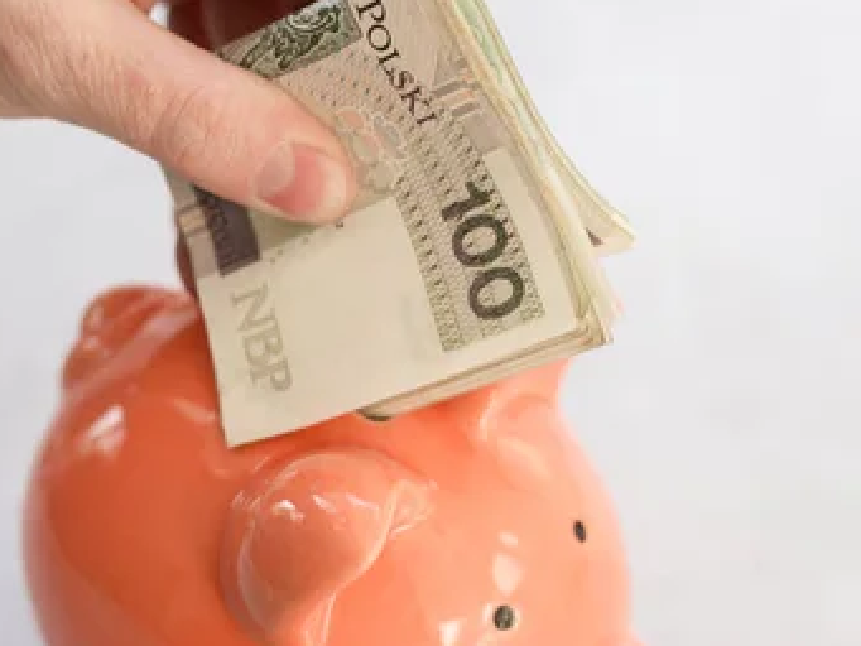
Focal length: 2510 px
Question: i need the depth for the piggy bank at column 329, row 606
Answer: 41.7 cm

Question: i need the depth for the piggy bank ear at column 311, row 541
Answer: 39.9 cm

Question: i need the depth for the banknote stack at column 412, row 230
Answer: 42.1 cm

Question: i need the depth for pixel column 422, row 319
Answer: 41.8 cm

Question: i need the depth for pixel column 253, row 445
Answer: 43.0 cm

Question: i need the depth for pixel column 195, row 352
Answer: 44.5 cm

